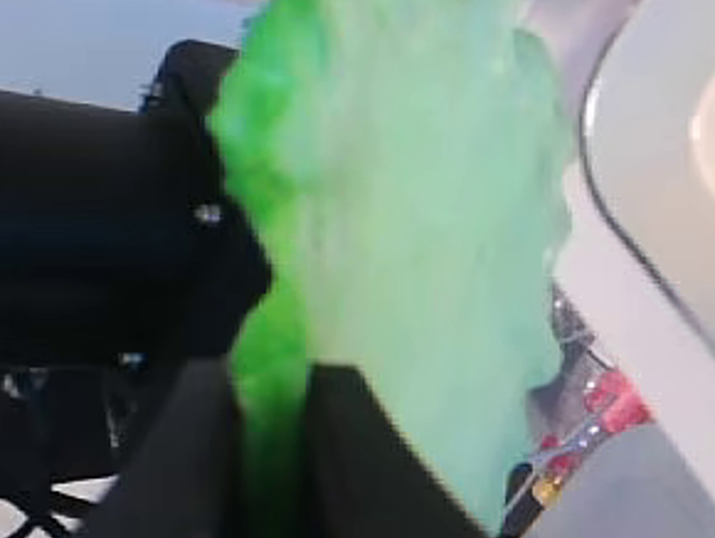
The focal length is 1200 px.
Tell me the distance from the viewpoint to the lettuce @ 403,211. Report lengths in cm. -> The depth is 13.4 centimetres.
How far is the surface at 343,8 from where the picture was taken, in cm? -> It's roughly 12.5 centimetres from the lens.
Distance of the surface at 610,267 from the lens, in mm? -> About 298 millimetres.
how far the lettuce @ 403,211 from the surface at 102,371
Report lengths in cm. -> Somewhere around 34.5 centimetres.
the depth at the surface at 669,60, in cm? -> Its depth is about 26.9 centimetres.
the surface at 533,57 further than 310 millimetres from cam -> No
